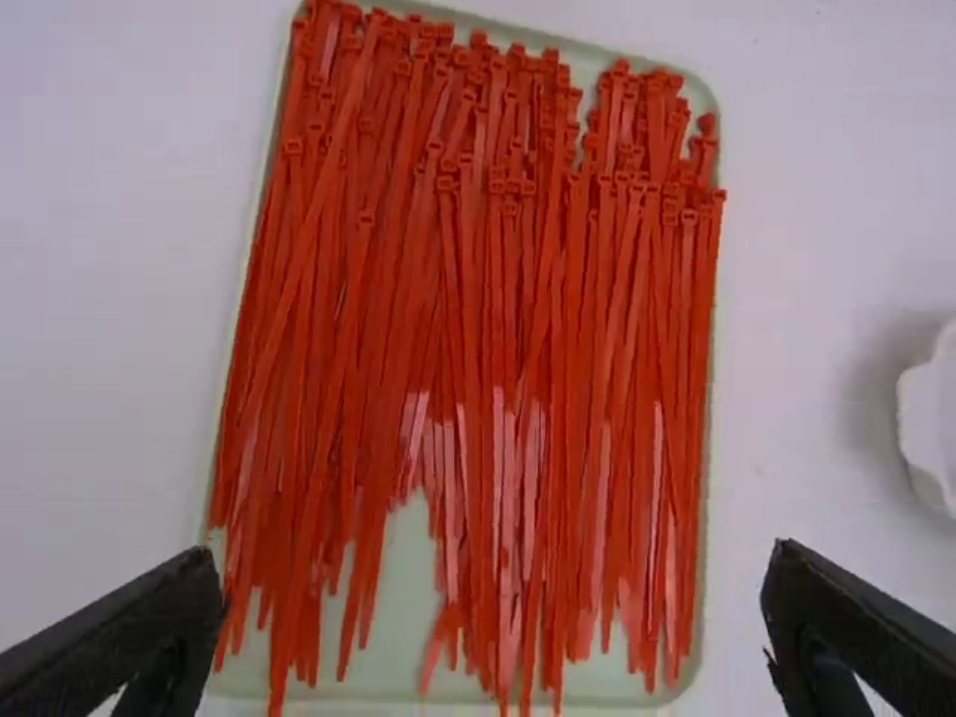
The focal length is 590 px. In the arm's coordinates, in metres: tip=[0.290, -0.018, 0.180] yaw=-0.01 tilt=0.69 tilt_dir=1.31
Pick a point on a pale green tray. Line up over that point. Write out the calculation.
Pale green tray: at (390, 568)
Spot straight below the gripper: (410, 515)
Error right in the picture ≈ -0.010 m
Error up in the picture ≈ -0.025 m
Picture right, in the arm's axes = (cos(yaw), sin(yaw)) = (cos(-0.01), sin(-0.01)) = (1.000, -0.010)
Picture up, in the arm's axes = (-sin(yaw), cos(yaw)) = (0.010, 1.000)
Move = error right * picture right + error up * picture up = -0.010 * (1.000, -0.010) + (-0.025) * (0.010, 1.000) = (-0.010, -0.025) m
Target = tip + move = (0.290, -0.018) + (-0.010, -0.025) = (0.280, -0.043) m
Length of the move = sqrt((-0.010)^2 + (-0.025)^2) = 0.027 m
Already lined up (within 0.02 m)? 0.027 >= 0.02, so no
